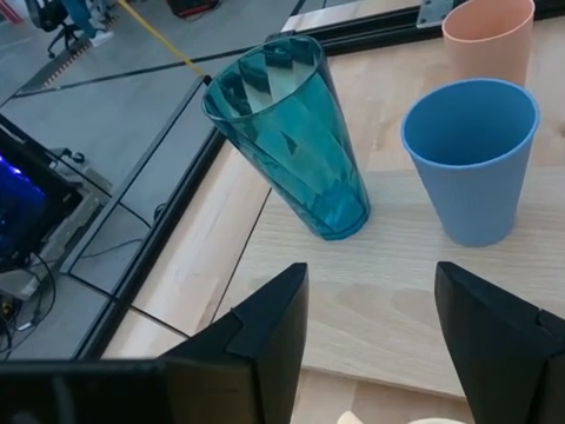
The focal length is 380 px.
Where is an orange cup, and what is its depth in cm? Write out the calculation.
Position in the image: (489, 24)
Opposite edges: (444, 38), (531, 43)
Span in the image = sqrt((531 - 444)^2 + (43 - 38)^2) = 87 px
Real span: about 7.6 cm
Distance from the camera = focal length * real span / span in the image = 380 * 7.6 / 87 = 33.2 cm
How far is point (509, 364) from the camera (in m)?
0.07
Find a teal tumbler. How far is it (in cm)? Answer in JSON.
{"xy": [286, 131], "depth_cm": 24.3}
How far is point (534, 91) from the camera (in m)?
0.44
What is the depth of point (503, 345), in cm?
7.0
